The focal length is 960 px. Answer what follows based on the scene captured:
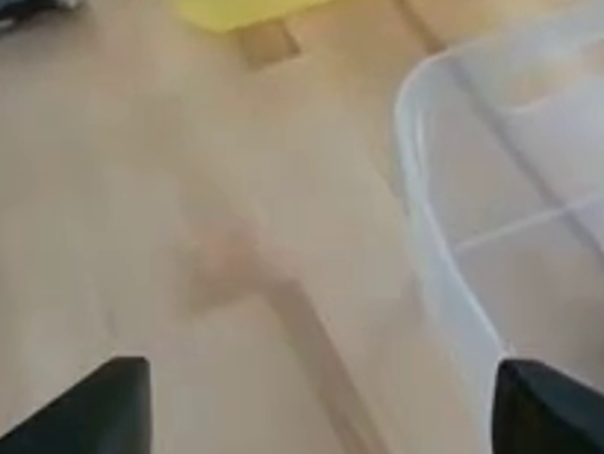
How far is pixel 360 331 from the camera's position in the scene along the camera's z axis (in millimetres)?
306

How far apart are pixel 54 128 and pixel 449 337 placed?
17.3cm

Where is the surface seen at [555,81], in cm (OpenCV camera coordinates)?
(9.4, -5.4, 36.3)

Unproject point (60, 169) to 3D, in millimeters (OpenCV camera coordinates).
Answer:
(-90, -21, 356)

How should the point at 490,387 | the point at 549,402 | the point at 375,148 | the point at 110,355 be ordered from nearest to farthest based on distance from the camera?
the point at 549,402 < the point at 490,387 < the point at 110,355 < the point at 375,148

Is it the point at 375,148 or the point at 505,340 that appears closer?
the point at 505,340

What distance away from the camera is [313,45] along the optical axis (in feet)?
1.260

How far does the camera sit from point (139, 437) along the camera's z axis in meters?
0.094

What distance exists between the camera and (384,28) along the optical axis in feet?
1.268

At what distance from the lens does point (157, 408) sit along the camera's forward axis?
29.5 cm

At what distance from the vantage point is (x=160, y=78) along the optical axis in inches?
15.00

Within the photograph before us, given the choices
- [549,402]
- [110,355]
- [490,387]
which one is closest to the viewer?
[549,402]

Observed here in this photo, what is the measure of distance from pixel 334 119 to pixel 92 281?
10.7cm

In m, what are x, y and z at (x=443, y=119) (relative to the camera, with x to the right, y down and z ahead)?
(0.051, -0.039, 0.356)

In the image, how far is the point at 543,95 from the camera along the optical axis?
35.8cm

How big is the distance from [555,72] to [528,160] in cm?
4.5

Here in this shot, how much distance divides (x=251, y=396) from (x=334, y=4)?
7.01 inches

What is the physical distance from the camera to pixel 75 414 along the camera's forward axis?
0.087m

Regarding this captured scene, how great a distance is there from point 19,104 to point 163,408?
15.1 centimetres

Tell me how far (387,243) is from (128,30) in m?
0.152

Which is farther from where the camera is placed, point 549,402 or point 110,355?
point 110,355

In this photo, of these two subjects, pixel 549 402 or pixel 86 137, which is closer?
pixel 549 402

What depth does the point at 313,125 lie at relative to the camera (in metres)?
0.360
